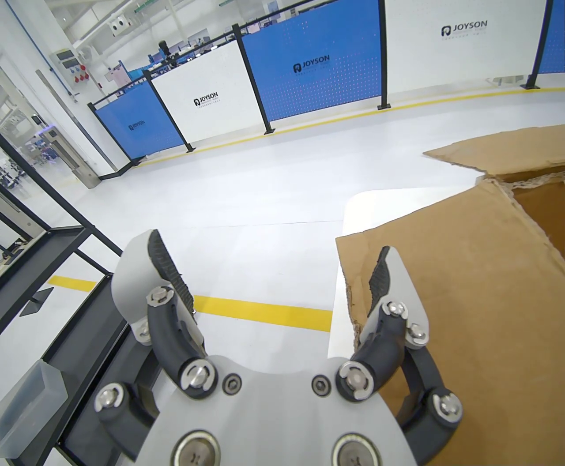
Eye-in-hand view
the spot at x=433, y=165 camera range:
5 feet
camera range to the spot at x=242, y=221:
5 feet
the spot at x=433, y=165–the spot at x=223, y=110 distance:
8 feet
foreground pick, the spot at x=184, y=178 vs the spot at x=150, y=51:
the spot at x=184, y=178
